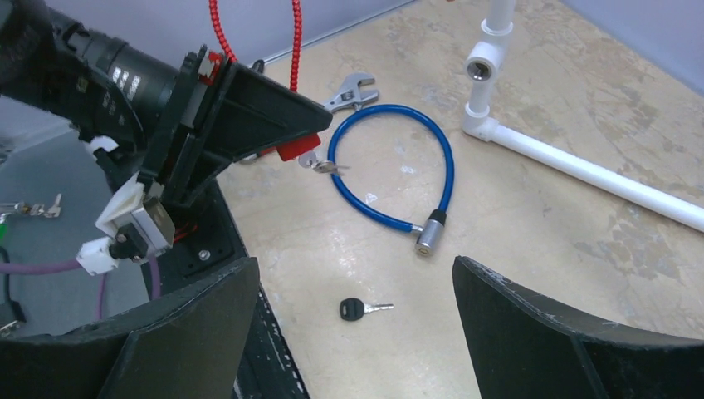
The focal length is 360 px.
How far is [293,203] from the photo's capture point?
504mm

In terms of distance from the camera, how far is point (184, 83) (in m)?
0.208

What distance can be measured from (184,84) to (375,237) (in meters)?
0.311

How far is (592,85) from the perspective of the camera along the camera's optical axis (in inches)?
22.48

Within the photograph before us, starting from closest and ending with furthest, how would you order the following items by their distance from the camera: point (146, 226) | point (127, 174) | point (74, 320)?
point (146, 226) < point (127, 174) < point (74, 320)

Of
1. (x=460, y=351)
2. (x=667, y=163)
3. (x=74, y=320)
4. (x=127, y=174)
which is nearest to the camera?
(x=127, y=174)

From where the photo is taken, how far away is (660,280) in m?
0.418

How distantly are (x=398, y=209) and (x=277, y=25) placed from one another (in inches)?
17.32

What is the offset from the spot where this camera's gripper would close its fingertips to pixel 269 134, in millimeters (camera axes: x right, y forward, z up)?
(-60, 101, 74)

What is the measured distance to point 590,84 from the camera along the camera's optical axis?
0.572 meters

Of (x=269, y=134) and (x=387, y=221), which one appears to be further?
(x=387, y=221)

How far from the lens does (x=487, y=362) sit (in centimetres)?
10.8

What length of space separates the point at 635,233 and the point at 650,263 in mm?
41

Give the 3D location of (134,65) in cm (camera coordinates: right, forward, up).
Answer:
(-13.4, 21.2, 8.3)

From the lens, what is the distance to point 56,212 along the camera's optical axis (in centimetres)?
51.2

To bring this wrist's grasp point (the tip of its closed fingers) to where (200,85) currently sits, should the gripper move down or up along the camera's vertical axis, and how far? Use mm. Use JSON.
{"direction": "up", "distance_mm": 97}

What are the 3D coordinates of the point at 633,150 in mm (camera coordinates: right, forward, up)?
(391, 506, 76)

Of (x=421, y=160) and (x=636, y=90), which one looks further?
(x=636, y=90)

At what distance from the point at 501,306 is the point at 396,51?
61.9 centimetres

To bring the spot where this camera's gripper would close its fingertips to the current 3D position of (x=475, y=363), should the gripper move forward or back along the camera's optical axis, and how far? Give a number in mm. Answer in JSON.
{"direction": "back", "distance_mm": 28}

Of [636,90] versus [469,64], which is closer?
[469,64]

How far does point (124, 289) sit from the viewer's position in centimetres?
45.3

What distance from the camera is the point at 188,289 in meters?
0.100

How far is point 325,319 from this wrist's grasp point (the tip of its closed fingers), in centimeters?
30.0

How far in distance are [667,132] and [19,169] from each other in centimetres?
98.7

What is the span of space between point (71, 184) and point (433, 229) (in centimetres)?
53.9

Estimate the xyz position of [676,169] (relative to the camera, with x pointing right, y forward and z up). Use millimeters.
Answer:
(434, 487, 47)
